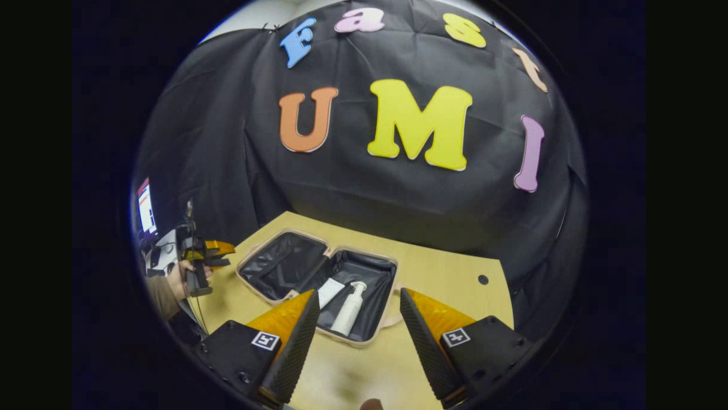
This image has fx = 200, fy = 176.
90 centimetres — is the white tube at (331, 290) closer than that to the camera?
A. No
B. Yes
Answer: B.
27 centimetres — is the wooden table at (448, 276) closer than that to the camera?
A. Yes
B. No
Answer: B.
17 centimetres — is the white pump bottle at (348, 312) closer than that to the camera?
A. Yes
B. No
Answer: B.
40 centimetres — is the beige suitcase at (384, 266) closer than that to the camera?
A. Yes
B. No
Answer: B.
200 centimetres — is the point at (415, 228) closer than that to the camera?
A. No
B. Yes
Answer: B.
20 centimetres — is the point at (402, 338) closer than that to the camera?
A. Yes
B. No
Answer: B.
